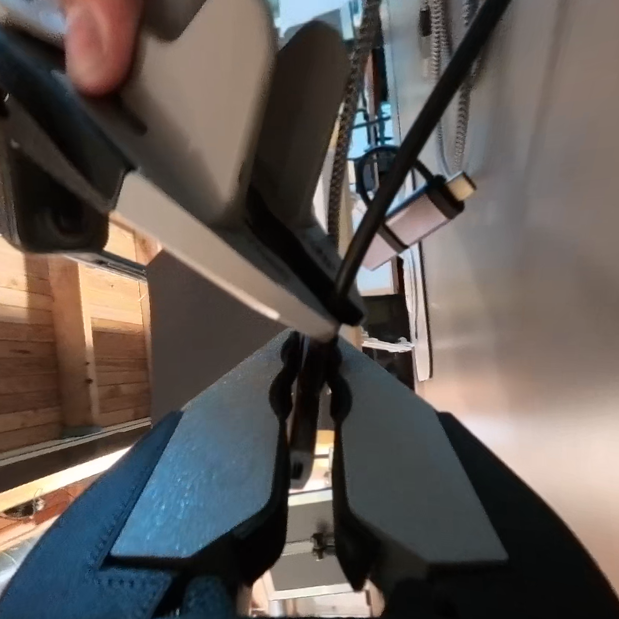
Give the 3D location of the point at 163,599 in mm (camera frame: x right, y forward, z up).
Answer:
(-21, 53, -43)

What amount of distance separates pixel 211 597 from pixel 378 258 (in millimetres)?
157

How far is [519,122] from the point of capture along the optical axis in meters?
0.125

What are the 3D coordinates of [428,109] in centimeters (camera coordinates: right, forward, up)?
(2.7, 9.9, 4.4)

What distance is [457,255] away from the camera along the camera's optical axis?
23.0 cm

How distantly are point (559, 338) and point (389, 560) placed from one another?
0.074 meters

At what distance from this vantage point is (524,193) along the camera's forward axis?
0.403 feet

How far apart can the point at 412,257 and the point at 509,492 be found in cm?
40.0

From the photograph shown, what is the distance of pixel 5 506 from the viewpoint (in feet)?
5.113

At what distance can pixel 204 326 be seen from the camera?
0.538m

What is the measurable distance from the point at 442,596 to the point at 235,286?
8.1cm

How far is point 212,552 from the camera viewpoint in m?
0.059

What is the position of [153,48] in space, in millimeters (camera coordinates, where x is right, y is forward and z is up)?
(-38, 110, 62)

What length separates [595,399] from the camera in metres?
0.085

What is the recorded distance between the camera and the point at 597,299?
0.273 ft

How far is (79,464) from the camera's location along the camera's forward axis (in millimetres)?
1924
